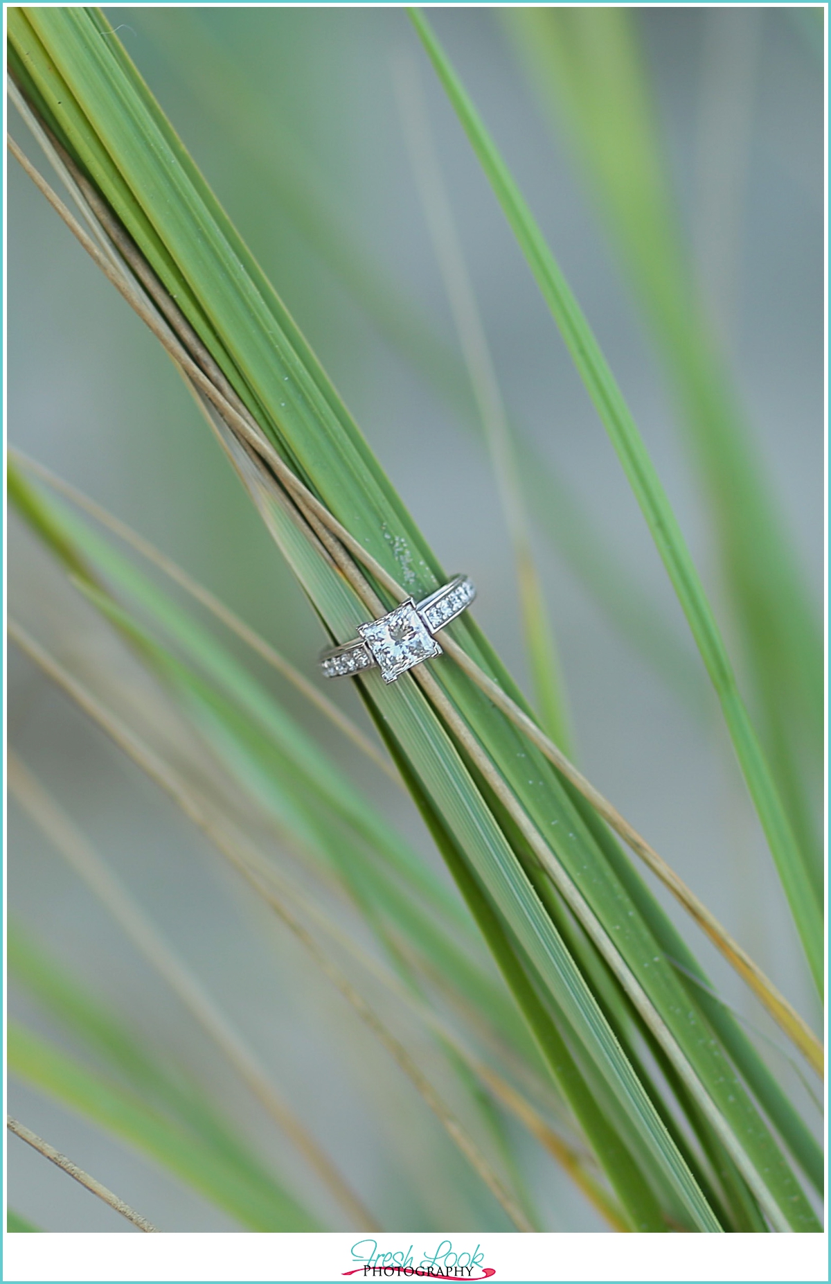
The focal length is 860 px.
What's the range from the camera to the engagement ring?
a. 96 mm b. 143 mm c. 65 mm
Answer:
a
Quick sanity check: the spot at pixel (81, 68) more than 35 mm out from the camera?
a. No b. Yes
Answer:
b
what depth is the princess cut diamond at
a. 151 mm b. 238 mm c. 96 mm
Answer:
c
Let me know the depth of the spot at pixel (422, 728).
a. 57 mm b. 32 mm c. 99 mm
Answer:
c
